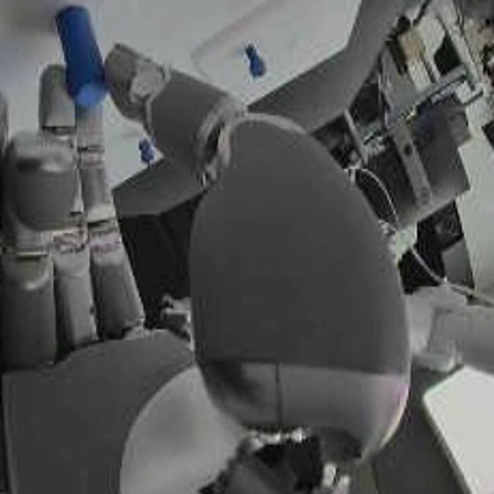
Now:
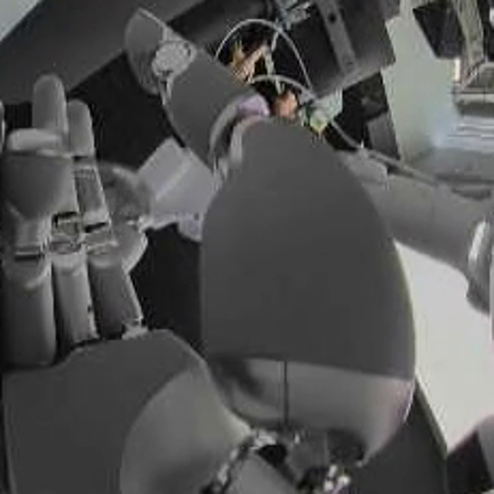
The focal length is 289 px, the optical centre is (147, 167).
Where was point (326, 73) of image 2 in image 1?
[402, 205]
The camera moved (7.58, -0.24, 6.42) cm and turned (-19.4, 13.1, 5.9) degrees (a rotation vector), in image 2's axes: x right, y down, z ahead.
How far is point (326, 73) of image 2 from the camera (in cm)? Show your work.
Match in image 1: (402, 205)
Lens distortion: too large to triangulate
Depth by eye ≈ 112.8 cm
